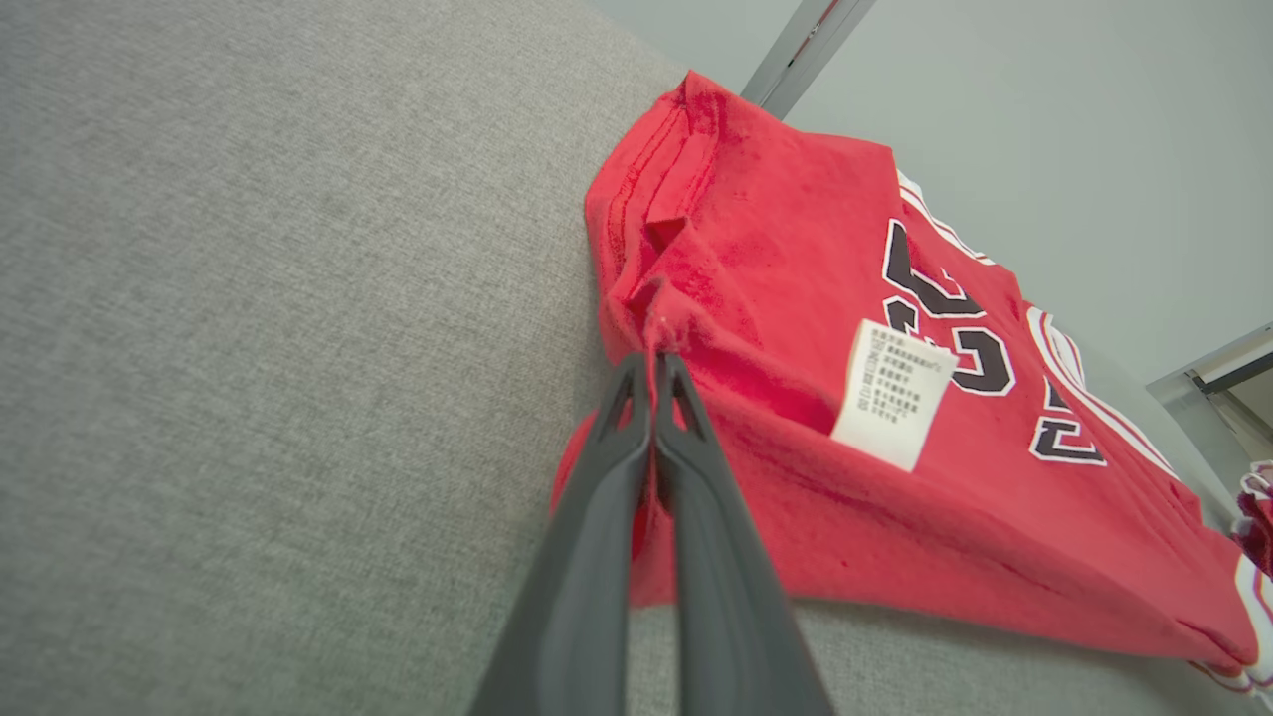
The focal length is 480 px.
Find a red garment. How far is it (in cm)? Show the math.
Position in the image: (762, 222)
Opposite edges: (640, 118), (1076, 643)
Apparent size = √((1076 - 640)² + (643 - 118)²) = 682 px
Actual size ≈ 29.8 cm
Distance = focal length × actual size / apparent size = 480 × 29.8 / 682 = 21.0 cm
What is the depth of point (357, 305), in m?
0.130
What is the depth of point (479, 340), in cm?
14.1
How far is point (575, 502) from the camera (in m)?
0.068
